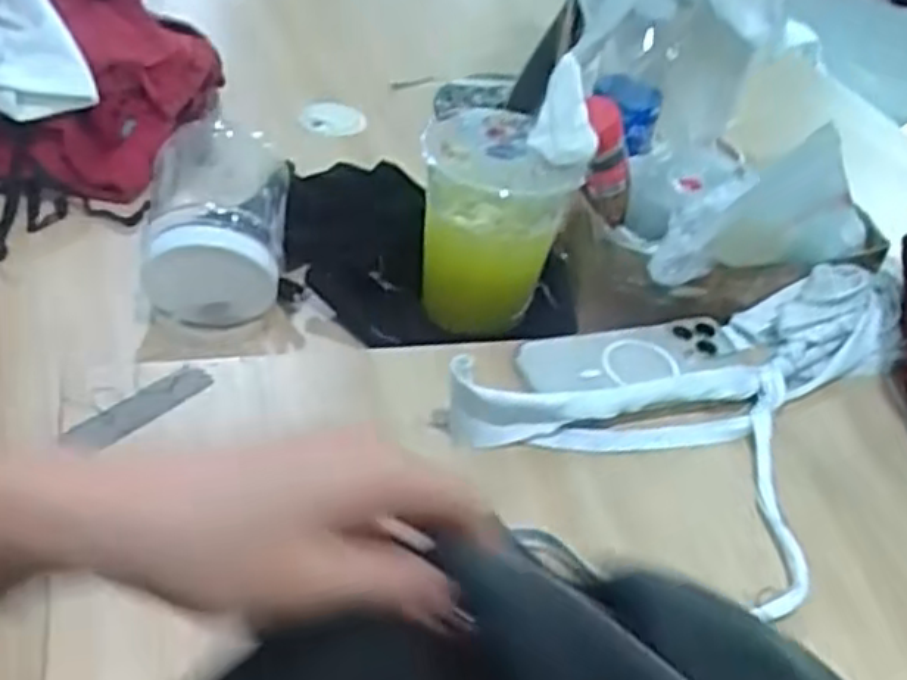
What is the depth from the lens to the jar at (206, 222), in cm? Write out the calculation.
Opposite edges: (214, 115), (214, 328)
Real span across the line of sight ~ 15.7 cm
Apparent span = 328 - 115 = 213 px
Focal length ~ 940 px
Depth = focal length * real span / apparent span = 940 * 15.7 / 213 = 69.3 cm
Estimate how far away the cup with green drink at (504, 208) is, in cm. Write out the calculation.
Opposite edges: (501, 110), (501, 333)
Real span across the line of sight ~ 16.7 cm
Apparent span = 333 - 110 = 223 px
Depth = focal length * real span / apparent span = 940 * 16.7 / 223 = 70.4 cm
